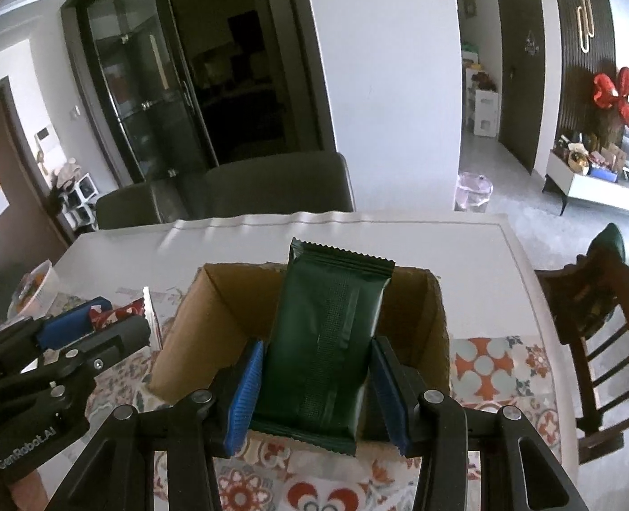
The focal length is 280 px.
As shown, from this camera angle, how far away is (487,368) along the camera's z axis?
0.276 m

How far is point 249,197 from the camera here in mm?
627

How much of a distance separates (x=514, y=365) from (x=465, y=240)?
0.809ft

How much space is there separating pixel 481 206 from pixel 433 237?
1227mm

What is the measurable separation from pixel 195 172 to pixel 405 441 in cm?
178.5

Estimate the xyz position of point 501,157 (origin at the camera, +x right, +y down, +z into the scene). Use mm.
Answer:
(1903, -1027, 2239)

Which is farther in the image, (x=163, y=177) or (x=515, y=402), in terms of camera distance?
(x=163, y=177)

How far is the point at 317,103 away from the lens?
1083mm

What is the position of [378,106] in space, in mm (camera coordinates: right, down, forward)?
(272, -641, 1049)

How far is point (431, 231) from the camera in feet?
1.579

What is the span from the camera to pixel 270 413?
3.93 inches

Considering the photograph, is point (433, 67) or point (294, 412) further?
point (433, 67)

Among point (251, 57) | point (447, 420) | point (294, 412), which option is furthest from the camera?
point (251, 57)

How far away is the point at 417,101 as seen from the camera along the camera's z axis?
99.5cm

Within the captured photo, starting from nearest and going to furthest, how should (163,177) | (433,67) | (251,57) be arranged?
1. (433,67)
2. (251,57)
3. (163,177)

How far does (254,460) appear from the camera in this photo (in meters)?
0.246

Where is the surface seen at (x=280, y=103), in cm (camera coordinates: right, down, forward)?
(-17.8, -80.9, 131.2)

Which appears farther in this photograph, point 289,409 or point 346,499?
point 346,499

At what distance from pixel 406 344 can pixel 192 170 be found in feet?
5.444

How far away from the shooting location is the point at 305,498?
20.7 cm

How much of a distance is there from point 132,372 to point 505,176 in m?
2.709

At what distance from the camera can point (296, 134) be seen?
1.401 meters

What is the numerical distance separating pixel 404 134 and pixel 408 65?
0.323 metres
